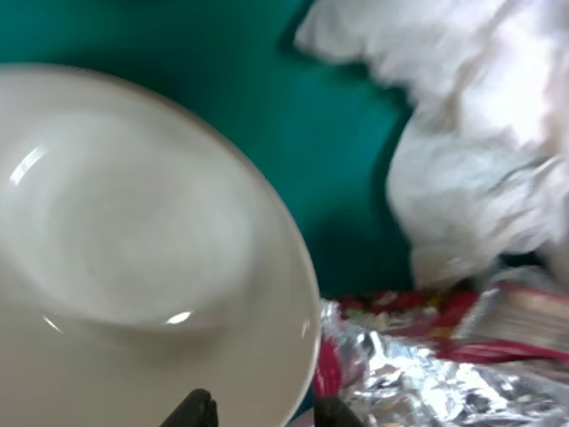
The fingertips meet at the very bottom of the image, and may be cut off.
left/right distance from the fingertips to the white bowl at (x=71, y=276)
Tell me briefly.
Around 6.2 centimeters to the left.
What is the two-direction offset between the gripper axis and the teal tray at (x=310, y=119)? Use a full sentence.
Move the gripper 1.4 centimeters to the right and 4.8 centimeters up.
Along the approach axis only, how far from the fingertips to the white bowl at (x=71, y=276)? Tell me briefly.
5.8 centimeters forward.
